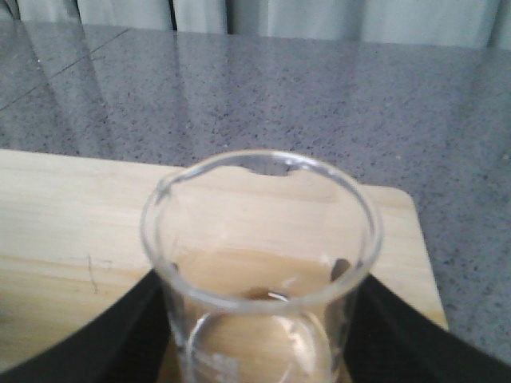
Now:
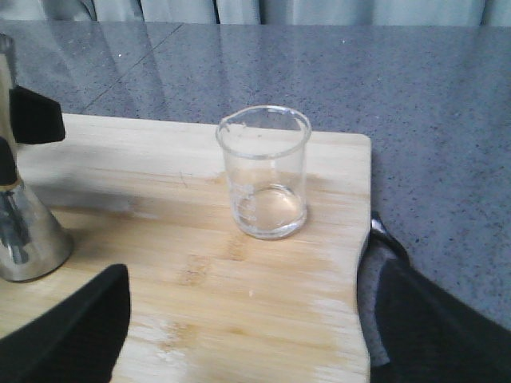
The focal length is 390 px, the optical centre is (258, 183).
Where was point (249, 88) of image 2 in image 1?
[215, 110]
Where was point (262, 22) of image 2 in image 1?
[230, 32]
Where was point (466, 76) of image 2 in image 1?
[496, 105]
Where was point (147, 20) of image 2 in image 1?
[84, 22]
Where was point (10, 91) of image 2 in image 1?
moved
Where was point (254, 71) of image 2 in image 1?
[221, 88]
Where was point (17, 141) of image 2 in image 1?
moved
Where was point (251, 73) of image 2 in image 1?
[216, 91]
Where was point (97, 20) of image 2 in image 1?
[20, 19]
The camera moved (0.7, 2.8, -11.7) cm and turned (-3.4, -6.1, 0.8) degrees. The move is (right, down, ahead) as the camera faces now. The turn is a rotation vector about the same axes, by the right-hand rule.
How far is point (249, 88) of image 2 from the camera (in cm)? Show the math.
In image 1: (215, 110)
Lens distortion: small
Without the rotation = (215, 110) rotated by (3.4, 6.1, -0.8) degrees = (255, 87)
Parallax in x = 255 − 249 = 6 px, too small to triangulate
Estimated depth ≈ 41.7 cm
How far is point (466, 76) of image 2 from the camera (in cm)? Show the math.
In image 1: (496, 105)
Lens distortion: small
Without the rotation = (496, 105) rotated by (3.4, 6.1, -0.8) degrees = (560, 70)
Parallax in x = 560 − 466 = 94 px
Pixels from centre = 560 − 258 = 302 px
Depth = (focal length × move right − pixels from centre × move ahead) ÷ parallax = (390 × 0.7 − 302 × (-11.7)) ÷ 94 = (273 − (-3533.4)) ÷ 94 = 3806.4 ÷ 94 = 40.5 cm
